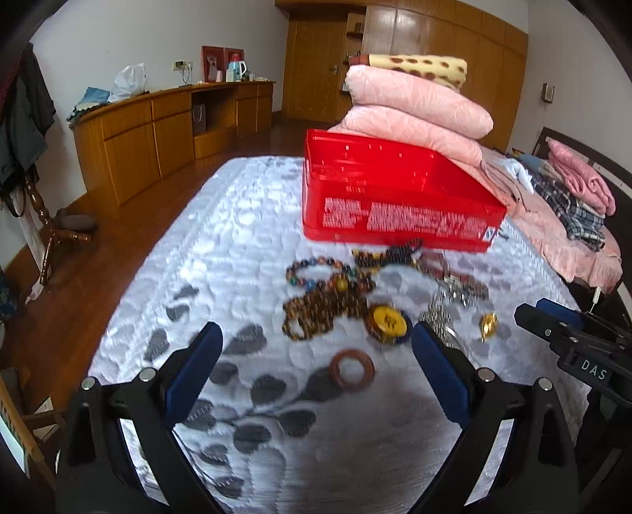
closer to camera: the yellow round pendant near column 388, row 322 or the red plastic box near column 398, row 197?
The yellow round pendant.
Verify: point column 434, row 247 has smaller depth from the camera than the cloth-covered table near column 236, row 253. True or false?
False.
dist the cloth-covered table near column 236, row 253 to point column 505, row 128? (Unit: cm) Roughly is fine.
389 cm.
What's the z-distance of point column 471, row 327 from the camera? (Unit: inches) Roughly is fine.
7 in.
